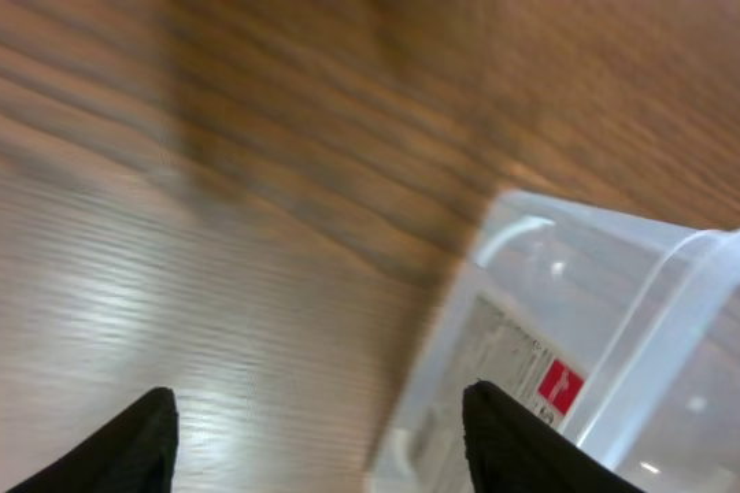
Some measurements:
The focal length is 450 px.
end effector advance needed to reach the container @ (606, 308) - 0.122 m
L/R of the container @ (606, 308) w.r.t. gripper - Right
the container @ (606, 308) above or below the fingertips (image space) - Above
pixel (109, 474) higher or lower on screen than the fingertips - Lower
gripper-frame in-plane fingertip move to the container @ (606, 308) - 0.141 m to the right, then 0.058 m down
